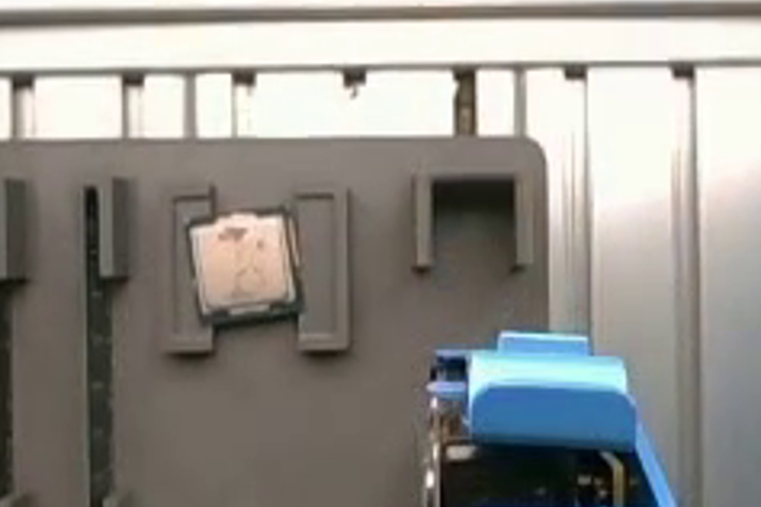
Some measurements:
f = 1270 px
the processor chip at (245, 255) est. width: 36 mm
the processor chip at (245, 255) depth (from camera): 440 mm
